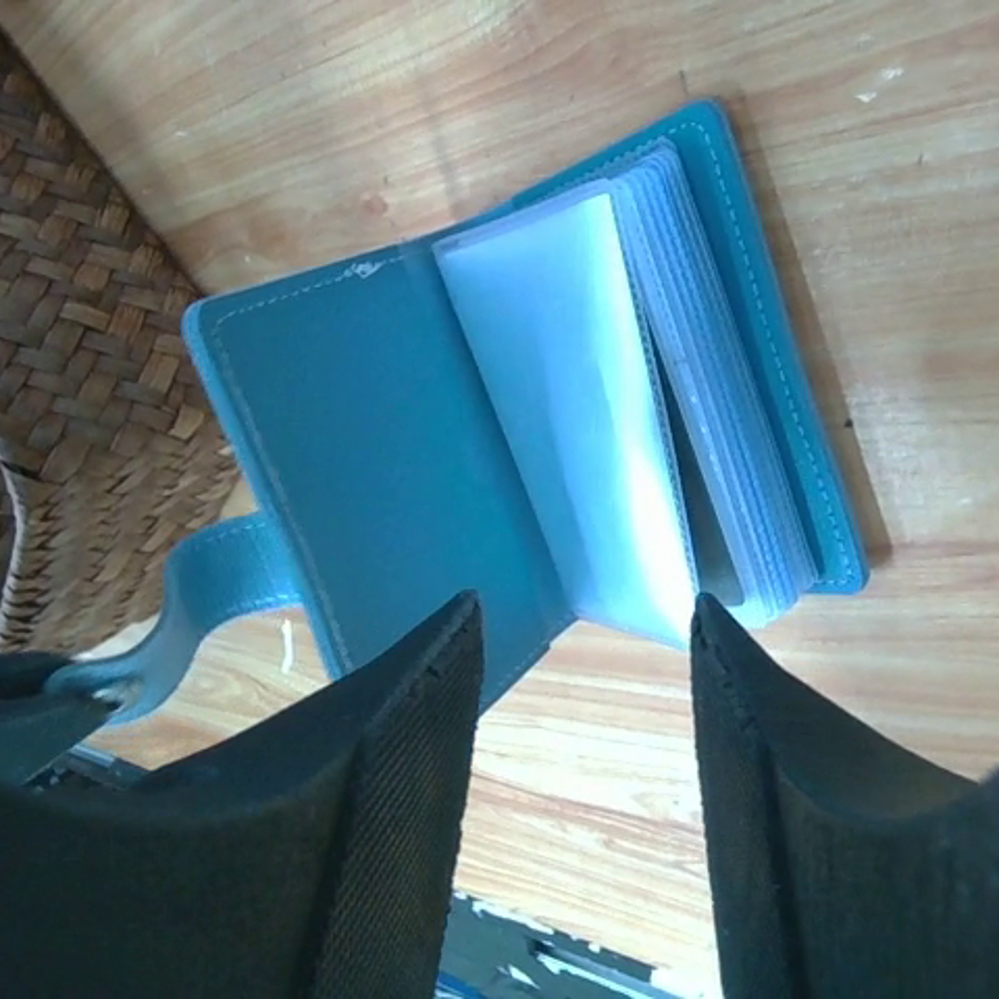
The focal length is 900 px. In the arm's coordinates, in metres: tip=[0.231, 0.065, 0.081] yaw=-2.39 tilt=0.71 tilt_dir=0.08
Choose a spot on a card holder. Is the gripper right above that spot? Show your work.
Card holder: pixel (398, 521)
Going straight down, the gripper lands at: (718, 507)
Offset right in the picture ≈ -0.055 m
Offset up in the picture ≈ -0.003 m
Picture right, in the arm's axes = (cos(yaw), sin(yaw)) = (cos(-2.39), sin(-2.39)) = (-0.731, -0.683)
Picture up, in the arm's axes = (-sin(yaw), cos(yaw)) = (0.683, -0.731)
Move = offset right * picture right + offset up * picture up = -0.055 * (-0.731, -0.683) + (-0.003) * (0.683, -0.731) = (0.038, 0.040) m
Target = tip + move = (0.231, 0.065) + (0.038, 0.040) = (0.269, 0.105) m
Length of the move = sqrt(0.038^2 + 0.040^2) = 0.055 m
Lined up (within 0.02 m)? 0.055 >= 0.02, so no
